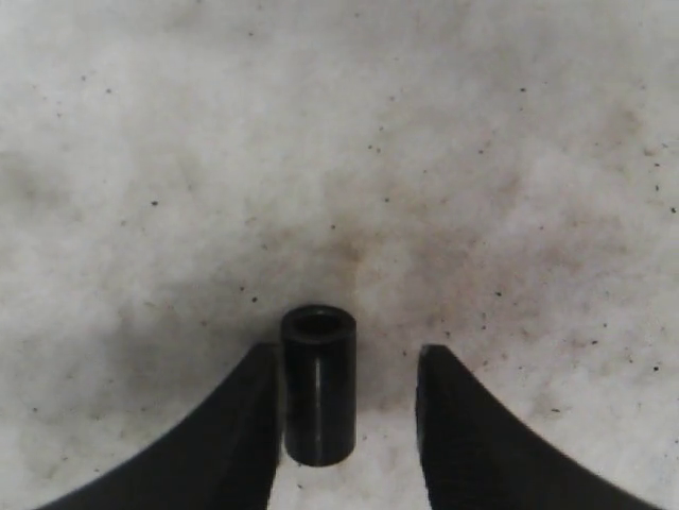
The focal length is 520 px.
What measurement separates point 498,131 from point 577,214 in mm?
35

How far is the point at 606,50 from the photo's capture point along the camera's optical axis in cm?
13.2

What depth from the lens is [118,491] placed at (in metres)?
0.06

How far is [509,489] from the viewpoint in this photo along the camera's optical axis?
0.07 m

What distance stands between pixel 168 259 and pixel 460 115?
0.08 meters

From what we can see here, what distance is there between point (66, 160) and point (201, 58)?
0.111 feet

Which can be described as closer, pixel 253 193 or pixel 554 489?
pixel 554 489

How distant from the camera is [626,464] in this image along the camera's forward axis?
179mm

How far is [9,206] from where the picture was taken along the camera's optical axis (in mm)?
105

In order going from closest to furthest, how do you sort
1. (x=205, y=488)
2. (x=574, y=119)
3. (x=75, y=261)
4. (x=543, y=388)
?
(x=205, y=488)
(x=75, y=261)
(x=574, y=119)
(x=543, y=388)

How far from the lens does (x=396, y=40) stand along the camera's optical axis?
117 millimetres

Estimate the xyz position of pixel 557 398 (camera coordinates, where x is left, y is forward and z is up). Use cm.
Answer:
(-6.6, 16.1, -5.1)

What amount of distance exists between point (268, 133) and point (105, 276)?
47 mm

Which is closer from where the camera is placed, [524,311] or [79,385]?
[79,385]

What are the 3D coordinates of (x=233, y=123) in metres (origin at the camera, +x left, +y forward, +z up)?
(0.023, 0.112, 0.023)

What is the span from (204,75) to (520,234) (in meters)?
0.09

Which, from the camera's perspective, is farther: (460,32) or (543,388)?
(543,388)

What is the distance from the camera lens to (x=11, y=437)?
11.9 cm

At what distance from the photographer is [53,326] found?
11.4 centimetres

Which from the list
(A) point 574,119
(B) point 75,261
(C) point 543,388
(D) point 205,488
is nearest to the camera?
(D) point 205,488

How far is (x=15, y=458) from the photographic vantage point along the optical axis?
0.12 metres

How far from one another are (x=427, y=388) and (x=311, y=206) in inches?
1.87

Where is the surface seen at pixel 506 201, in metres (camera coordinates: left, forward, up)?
(-0.043, 0.136, 0.008)
